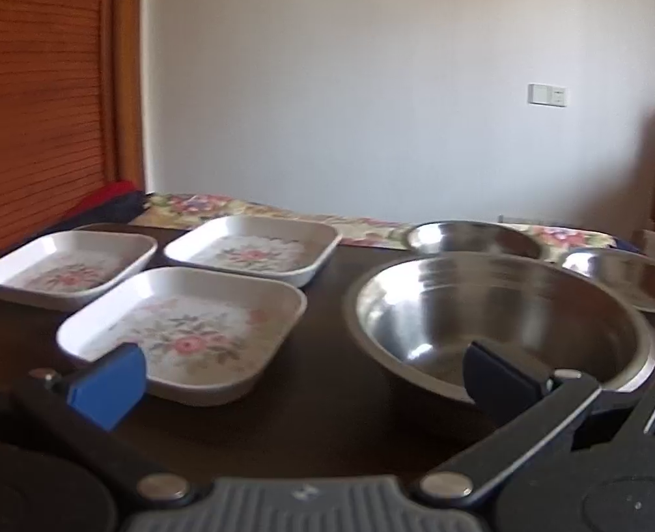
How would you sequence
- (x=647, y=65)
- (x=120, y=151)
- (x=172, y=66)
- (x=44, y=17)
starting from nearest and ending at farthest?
(x=44, y=17), (x=120, y=151), (x=647, y=65), (x=172, y=66)

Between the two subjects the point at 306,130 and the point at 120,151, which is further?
the point at 306,130

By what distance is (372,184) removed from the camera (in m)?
2.121

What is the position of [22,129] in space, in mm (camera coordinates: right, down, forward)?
(-657, -286, 847)

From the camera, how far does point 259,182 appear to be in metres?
2.210

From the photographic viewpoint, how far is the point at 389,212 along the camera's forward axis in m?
2.151

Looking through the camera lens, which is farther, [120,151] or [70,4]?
[120,151]

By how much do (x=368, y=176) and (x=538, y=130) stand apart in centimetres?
79.9

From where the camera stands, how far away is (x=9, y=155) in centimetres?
82.2

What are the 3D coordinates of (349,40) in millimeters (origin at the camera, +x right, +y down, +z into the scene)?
(103, -976, 1909)

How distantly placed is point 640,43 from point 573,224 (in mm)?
920

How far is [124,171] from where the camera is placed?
1246 millimetres

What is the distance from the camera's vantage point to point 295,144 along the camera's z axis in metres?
2.115

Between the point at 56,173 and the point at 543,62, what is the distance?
1893 mm

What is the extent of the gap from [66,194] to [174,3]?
145.0 centimetres

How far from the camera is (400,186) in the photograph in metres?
2.099

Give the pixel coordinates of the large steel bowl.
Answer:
[501,320]

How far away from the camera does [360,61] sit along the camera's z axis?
76.20 inches
